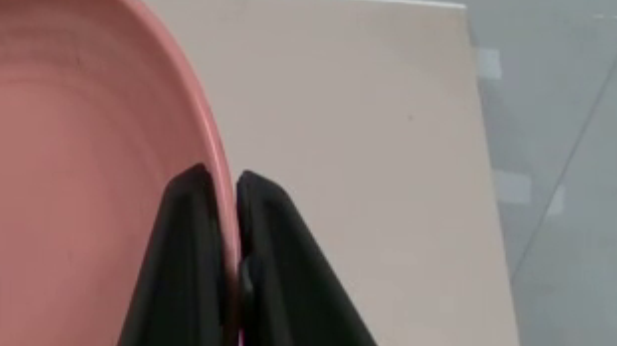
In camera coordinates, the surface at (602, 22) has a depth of 74cm.
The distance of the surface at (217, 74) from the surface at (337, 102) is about 10cm.
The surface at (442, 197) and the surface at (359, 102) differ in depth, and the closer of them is the surface at (442, 197).
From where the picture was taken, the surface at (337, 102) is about 50cm away.
